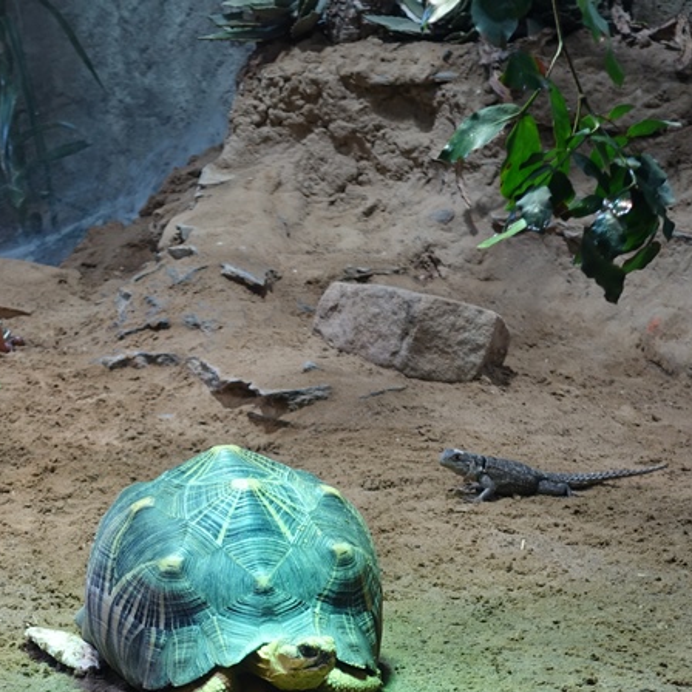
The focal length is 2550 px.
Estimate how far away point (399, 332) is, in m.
3.514
